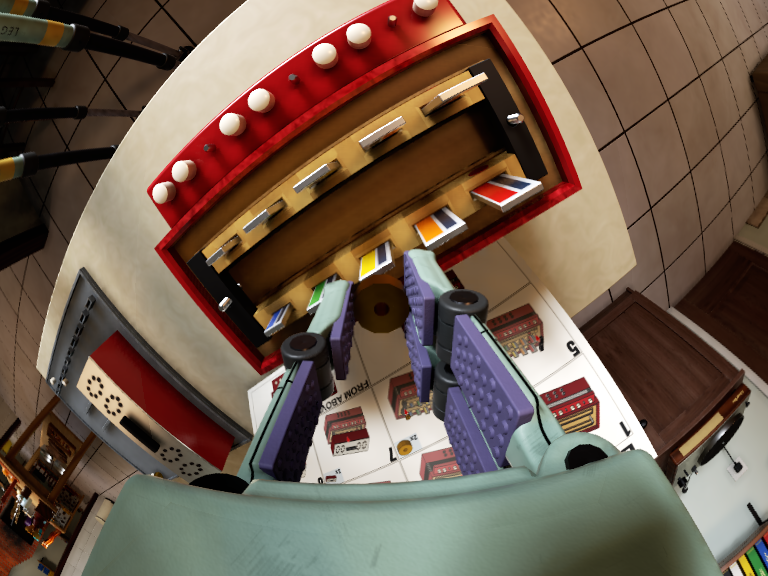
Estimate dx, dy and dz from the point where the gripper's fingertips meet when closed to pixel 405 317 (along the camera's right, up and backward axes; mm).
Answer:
(11, -1, -9)

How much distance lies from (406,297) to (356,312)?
0.074 ft

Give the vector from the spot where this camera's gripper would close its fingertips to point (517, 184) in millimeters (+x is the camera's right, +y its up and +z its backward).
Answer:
(73, 67, -23)

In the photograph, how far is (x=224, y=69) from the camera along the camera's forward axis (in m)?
0.267

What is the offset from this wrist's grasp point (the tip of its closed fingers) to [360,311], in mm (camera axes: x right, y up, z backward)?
(-9, 1, -7)

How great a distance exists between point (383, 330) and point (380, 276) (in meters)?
0.024

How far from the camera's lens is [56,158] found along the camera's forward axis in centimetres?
38.7

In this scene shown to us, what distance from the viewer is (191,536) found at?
25 mm

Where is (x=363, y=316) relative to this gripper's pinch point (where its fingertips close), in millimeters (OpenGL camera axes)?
(-8, -1, -8)

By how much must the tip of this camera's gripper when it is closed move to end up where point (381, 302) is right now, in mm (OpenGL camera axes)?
(0, 5, -20)

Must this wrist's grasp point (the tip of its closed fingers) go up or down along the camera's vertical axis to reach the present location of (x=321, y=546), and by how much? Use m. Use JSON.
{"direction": "down", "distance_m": 0.017}

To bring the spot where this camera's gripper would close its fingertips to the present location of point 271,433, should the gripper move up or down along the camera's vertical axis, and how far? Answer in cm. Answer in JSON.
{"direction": "down", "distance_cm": 2.1}

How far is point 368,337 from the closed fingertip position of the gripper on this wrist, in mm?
242

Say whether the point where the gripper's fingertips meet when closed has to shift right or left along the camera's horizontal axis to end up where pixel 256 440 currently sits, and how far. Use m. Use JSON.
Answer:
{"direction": "left", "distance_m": 0.029}

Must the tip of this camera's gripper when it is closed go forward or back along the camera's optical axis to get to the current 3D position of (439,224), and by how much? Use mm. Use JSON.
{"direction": "forward", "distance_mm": 41}

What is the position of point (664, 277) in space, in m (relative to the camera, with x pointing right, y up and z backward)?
(1.566, 0.059, -1.277)

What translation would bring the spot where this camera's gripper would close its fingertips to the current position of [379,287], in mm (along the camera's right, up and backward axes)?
(0, 12, -2)

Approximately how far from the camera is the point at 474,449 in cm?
7.1

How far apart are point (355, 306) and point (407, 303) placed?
0.022 meters

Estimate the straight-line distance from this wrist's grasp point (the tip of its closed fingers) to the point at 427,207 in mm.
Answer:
90
